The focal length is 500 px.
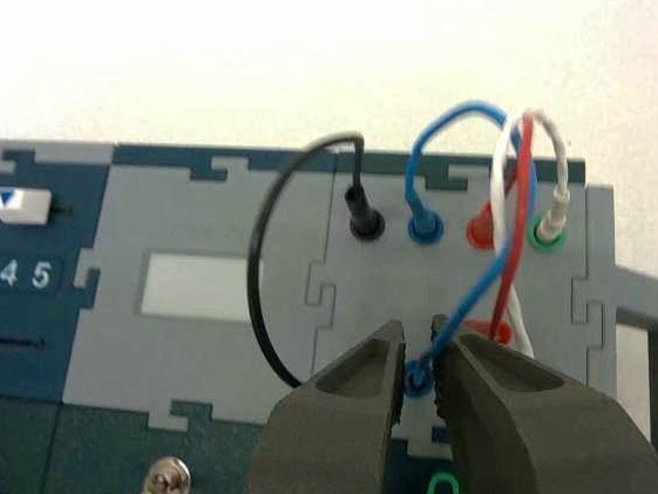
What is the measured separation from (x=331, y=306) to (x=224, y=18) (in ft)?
0.774

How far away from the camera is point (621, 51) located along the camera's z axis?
27.1 centimetres

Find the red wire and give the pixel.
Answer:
[522, 198]

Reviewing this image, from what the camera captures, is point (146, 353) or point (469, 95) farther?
point (469, 95)

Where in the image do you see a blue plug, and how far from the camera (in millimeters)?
[424, 228], 179 millimeters

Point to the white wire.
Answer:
(496, 177)

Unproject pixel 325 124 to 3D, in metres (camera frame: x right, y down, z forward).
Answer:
(-0.001, -0.073, 0.303)

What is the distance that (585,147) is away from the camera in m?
0.264

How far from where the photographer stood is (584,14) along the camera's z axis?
0.281 meters

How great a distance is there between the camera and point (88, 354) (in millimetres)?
207

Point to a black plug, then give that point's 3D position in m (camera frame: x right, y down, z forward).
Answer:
(365, 223), at (0.014, -0.009, 0.181)

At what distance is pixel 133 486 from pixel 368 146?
0.203 meters

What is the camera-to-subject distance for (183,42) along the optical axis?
1.110 ft

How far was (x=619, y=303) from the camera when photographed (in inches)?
6.54

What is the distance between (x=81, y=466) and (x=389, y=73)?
25.0cm

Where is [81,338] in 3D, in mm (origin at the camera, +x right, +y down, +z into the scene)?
(-97, 36, 209)

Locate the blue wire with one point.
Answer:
(413, 170)

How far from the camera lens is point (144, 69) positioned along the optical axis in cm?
34.0

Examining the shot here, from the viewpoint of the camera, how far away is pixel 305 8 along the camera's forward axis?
32.4 cm

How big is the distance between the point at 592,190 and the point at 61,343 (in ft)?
0.707

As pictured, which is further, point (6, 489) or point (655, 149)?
point (655, 149)

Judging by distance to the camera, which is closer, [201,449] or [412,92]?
[201,449]

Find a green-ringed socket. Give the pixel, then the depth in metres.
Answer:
(545, 236), 0.172 metres
